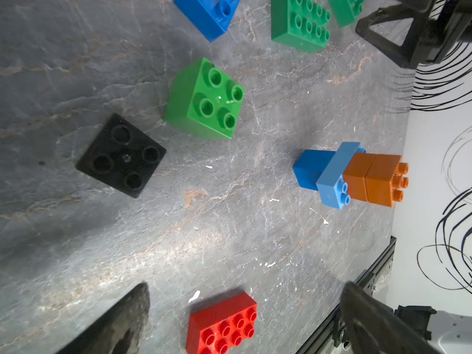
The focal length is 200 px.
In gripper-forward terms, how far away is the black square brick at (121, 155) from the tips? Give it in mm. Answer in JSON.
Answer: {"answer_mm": 35}
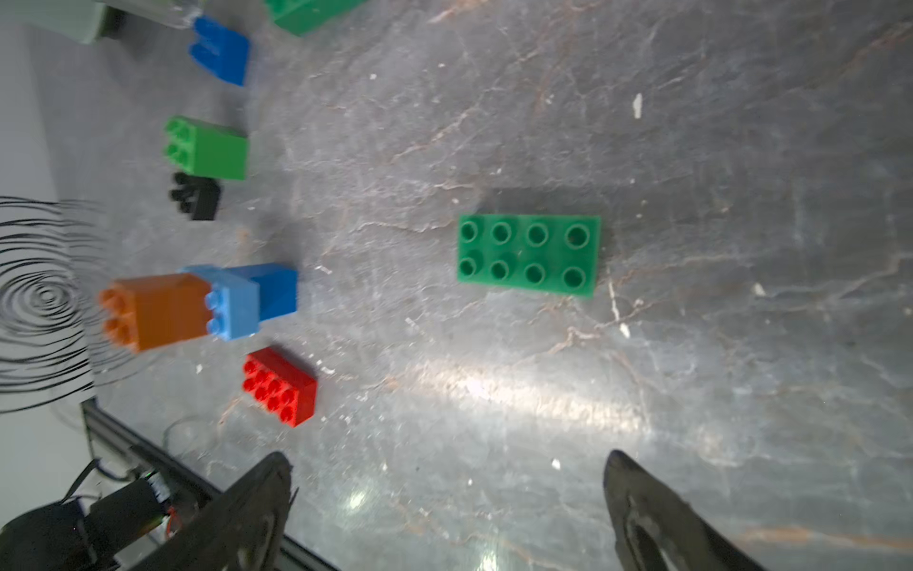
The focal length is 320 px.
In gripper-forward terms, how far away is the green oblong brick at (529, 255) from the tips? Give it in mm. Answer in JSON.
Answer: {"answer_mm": 72}
